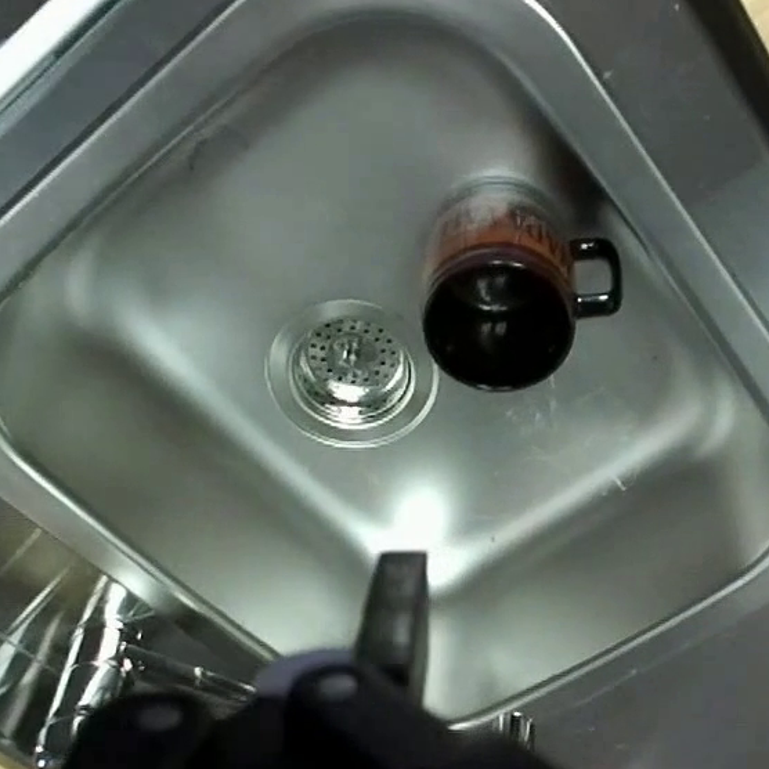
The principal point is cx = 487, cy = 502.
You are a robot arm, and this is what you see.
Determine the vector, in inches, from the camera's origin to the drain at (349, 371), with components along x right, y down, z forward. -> (-3.8, -3.6, 27.9)
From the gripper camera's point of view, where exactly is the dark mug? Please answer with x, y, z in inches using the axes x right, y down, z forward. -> (0.3, -4.2, 22.6)
